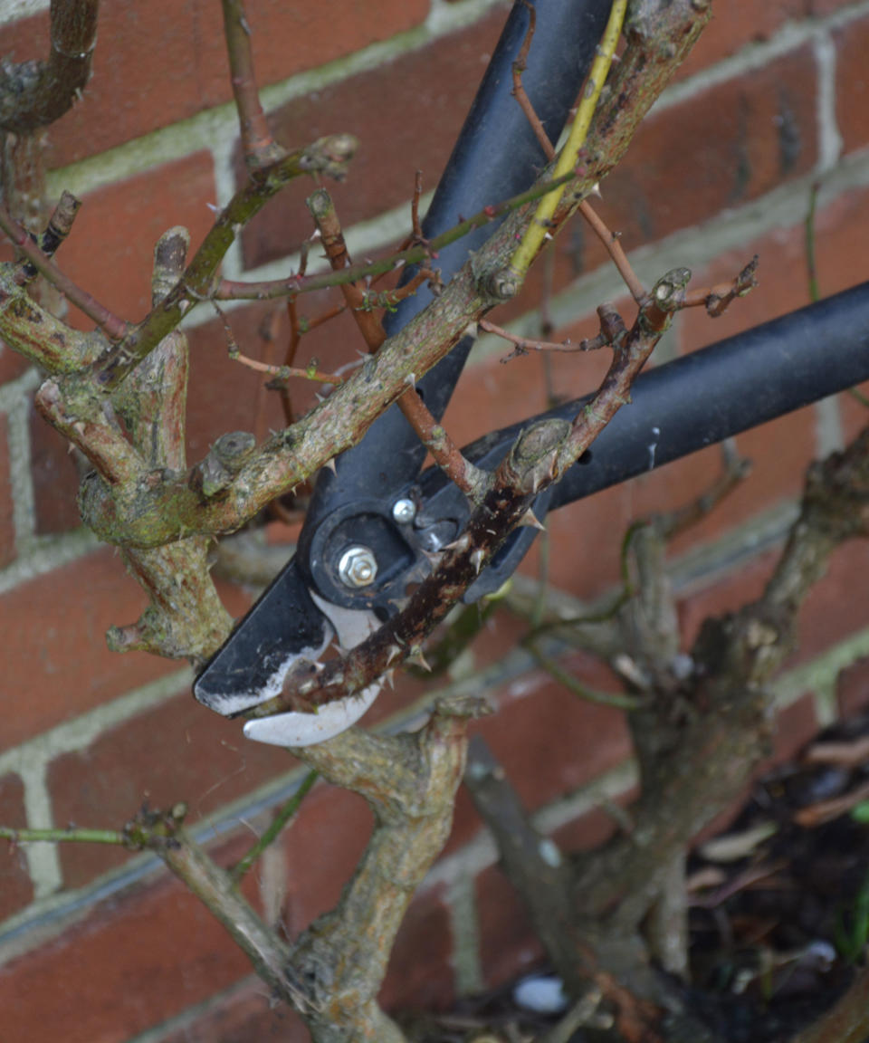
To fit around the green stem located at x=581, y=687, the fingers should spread 0.6 centimeters.
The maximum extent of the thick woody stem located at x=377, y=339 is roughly 10.6 centimeters.
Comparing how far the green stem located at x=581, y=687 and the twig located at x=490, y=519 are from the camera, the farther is the green stem.
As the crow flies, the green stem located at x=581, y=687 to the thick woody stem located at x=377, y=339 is 36.5 centimeters.
